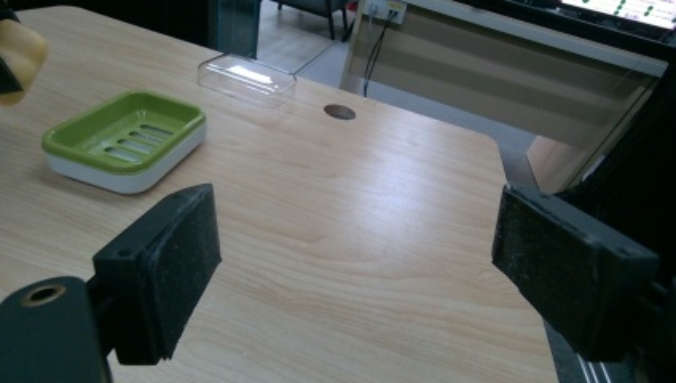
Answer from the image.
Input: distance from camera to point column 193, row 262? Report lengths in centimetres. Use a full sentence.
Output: Point column 193, row 262 sits 8.2 centimetres from the camera.
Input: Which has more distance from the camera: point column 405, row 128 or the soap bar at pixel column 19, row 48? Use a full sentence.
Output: Seen from the camera, of the soap bar at pixel column 19, row 48 and point column 405, row 128 the further one is point column 405, row 128.
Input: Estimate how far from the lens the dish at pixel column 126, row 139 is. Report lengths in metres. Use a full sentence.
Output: In camera coordinates, the dish at pixel column 126, row 139 has a depth of 0.351 metres.
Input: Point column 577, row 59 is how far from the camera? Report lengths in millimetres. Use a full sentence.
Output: Point column 577, row 59 sits 1318 millimetres from the camera.
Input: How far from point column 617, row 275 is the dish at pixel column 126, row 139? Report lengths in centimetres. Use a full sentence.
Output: The direct distance between the dish at pixel column 126, row 139 and point column 617, row 275 works out to 39.8 centimetres.
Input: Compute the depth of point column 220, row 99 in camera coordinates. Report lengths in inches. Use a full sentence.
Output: The camera is separated from point column 220, row 99 by 19.1 inches.
